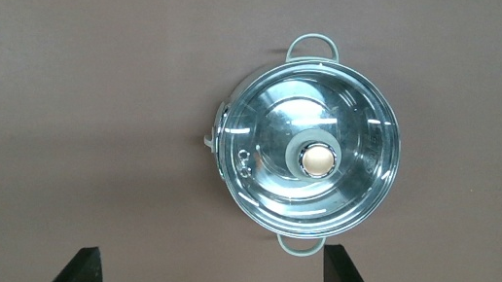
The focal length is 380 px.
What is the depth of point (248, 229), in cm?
63.8
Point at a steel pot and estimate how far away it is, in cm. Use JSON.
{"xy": [304, 142], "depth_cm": 45.7}
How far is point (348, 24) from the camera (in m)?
0.61
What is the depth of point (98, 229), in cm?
63.6
